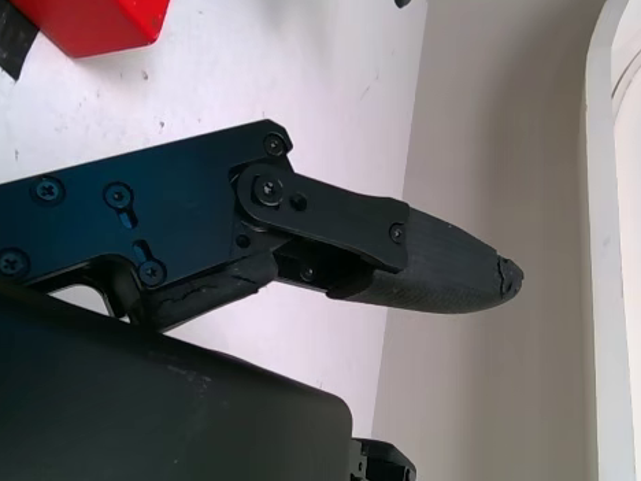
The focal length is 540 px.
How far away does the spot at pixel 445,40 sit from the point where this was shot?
90.1 centimeters
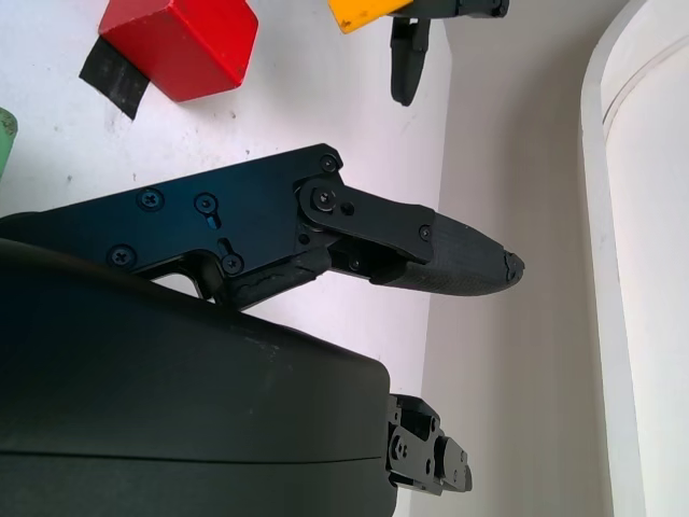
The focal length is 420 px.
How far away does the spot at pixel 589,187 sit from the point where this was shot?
70.2 centimeters
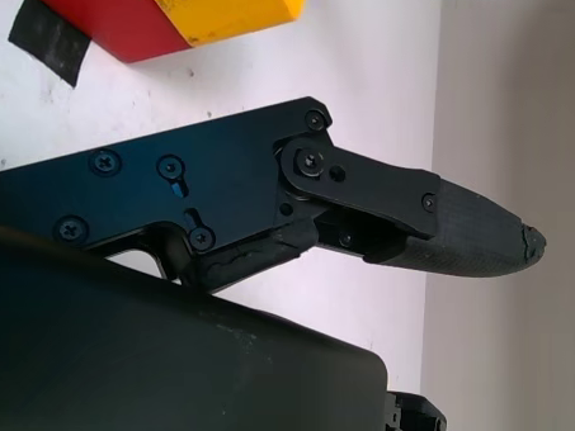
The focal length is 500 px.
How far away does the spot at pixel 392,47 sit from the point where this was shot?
60.9 centimeters
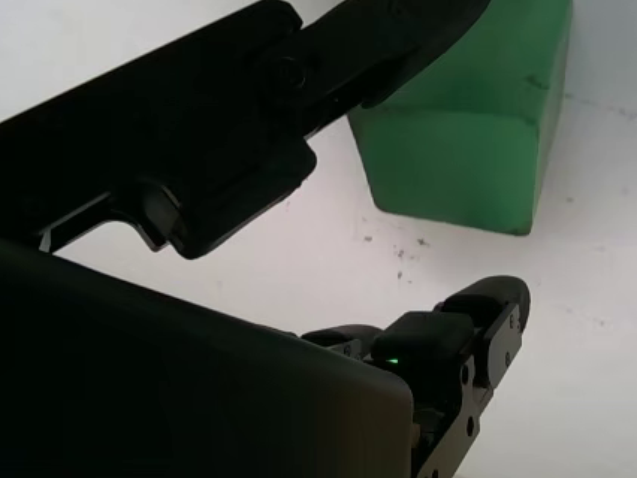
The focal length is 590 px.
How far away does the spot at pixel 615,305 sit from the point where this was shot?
26.3 centimeters
